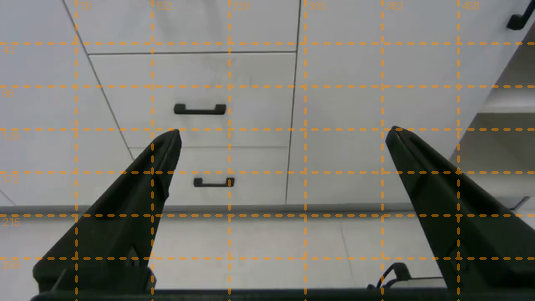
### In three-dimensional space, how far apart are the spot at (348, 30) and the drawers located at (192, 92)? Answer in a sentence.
The spot at (348, 30) and the drawers located at (192, 92) are 30.4 centimetres apart.

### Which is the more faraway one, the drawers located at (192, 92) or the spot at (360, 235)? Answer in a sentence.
Out of the drawers located at (192, 92) and the spot at (360, 235), the one further from the camera is the spot at (360, 235).

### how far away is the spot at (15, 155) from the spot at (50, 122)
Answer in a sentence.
The distance from the spot at (50, 122) to the spot at (15, 155) is 16.3 centimetres.

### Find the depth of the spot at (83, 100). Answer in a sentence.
The distance between the lens and the spot at (83, 100) is 55.0 centimetres.

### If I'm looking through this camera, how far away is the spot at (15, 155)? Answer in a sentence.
Judging by eye, the spot at (15, 155) is 64.8 centimetres from the camera.

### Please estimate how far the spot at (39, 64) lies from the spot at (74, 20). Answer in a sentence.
The distance of the spot at (39, 64) from the spot at (74, 20) is about 12.3 centimetres.

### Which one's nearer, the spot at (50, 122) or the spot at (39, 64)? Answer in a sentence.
Of the spot at (50, 122) and the spot at (39, 64), the shallower in depth is the spot at (39, 64).

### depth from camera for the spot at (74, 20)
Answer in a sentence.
The depth at the spot at (74, 20) is 45.2 centimetres.

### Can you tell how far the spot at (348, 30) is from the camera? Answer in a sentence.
The distance from the camera to the spot at (348, 30) is 45.9 centimetres.

